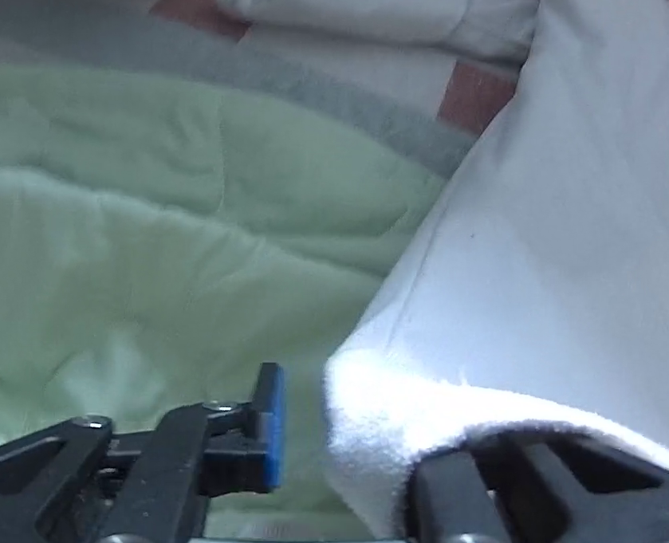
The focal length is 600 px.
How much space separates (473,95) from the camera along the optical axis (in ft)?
1.228

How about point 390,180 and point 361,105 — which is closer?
point 390,180

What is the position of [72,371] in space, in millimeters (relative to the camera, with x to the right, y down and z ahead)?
(-104, 41, 220)

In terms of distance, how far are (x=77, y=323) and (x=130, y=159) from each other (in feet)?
0.308

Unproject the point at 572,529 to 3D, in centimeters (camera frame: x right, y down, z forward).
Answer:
(2.9, 3.2, 6.4)

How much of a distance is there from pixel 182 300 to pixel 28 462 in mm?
149

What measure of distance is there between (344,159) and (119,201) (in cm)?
11.9

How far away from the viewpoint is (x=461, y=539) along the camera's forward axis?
0.210ft

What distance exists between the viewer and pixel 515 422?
0.304ft

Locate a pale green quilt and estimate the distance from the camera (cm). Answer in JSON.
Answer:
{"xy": [10, 241], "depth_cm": 21.5}

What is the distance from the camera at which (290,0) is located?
36.2 cm

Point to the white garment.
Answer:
(648,226)

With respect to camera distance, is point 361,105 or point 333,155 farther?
point 361,105

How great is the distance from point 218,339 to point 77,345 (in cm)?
5.8

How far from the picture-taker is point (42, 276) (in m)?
0.217

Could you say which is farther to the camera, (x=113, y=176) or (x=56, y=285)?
(x=113, y=176)

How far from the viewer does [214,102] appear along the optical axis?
0.959ft

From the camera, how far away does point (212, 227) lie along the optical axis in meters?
0.231

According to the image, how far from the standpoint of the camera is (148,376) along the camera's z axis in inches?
8.86
